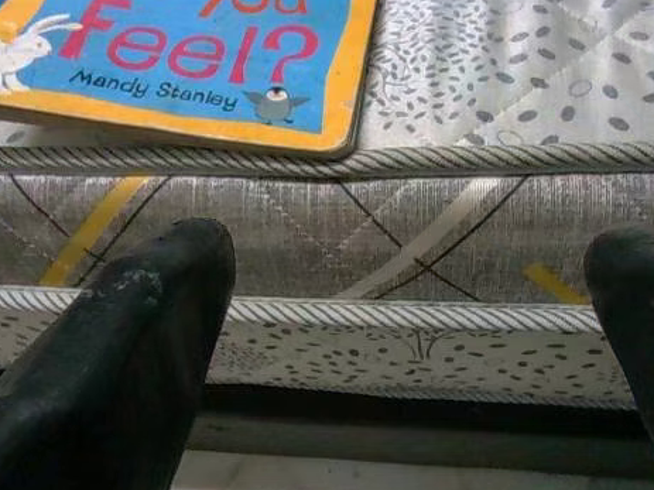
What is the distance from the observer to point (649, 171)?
20.1 centimetres

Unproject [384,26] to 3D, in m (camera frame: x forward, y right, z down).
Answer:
(0.268, 0.028, -0.105)

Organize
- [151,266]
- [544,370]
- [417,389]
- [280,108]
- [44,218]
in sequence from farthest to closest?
[417,389] → [544,370] → [44,218] → [280,108] → [151,266]

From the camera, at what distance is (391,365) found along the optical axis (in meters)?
0.325

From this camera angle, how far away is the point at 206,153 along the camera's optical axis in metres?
0.234

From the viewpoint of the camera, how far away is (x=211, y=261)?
0.300ft

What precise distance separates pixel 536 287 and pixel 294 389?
0.205 metres

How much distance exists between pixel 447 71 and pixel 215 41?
0.102 meters

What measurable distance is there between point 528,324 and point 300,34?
162 mm

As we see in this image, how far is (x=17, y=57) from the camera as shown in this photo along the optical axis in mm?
242

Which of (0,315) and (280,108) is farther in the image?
(0,315)

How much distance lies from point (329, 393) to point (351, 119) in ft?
0.720

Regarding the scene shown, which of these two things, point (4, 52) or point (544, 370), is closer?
point (4, 52)

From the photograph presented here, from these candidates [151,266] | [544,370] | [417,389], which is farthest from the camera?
[417,389]

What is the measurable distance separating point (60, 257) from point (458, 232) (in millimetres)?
178

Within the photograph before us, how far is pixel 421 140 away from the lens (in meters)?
0.229

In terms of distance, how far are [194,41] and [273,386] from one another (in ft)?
0.770

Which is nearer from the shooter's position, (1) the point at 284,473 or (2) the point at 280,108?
(2) the point at 280,108

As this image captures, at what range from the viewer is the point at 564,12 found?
0.250 m

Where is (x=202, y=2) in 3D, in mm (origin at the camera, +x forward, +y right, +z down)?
(266, -58, -113)

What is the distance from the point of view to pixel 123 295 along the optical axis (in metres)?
0.069

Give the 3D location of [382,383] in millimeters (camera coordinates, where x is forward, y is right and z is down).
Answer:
(357, 34, 85)

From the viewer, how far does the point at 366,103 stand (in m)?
0.245
